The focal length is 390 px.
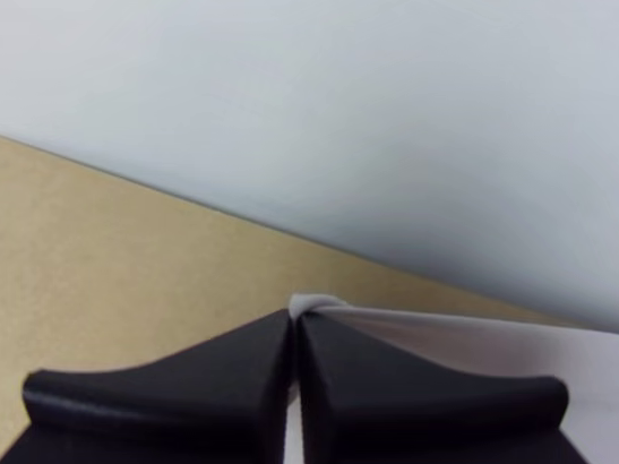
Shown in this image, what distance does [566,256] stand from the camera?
32.8 centimetres

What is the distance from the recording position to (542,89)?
0.21m

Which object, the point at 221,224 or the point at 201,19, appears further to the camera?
the point at 221,224

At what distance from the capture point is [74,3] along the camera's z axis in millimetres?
184

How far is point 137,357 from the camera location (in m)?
0.19

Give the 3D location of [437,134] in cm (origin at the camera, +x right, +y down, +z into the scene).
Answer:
(8.6, -6.5, 24.8)

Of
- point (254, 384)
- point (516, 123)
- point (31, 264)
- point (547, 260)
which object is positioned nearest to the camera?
point (254, 384)

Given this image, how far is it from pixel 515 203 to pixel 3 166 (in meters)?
0.41

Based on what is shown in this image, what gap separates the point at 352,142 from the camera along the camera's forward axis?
0.843 feet

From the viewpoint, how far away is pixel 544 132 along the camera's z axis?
0.780ft

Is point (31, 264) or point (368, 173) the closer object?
point (31, 264)

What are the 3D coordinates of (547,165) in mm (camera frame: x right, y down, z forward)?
(182, -49, 257)

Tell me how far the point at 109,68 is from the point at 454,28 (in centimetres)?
22.0

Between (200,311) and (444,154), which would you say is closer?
(200,311)

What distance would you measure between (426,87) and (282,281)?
157 millimetres

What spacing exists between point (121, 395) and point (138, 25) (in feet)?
0.76

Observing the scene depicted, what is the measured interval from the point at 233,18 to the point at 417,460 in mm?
225

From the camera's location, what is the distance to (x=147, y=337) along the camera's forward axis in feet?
0.67

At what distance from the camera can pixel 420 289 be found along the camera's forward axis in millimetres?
303

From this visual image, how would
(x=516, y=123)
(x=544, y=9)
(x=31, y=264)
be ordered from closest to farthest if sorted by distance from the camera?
(x=544, y=9), (x=31, y=264), (x=516, y=123)

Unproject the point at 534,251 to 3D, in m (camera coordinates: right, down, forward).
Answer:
(0.212, 0.021, 0.325)

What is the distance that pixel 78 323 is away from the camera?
19.0 centimetres

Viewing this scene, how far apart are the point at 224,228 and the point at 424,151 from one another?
0.495 ft
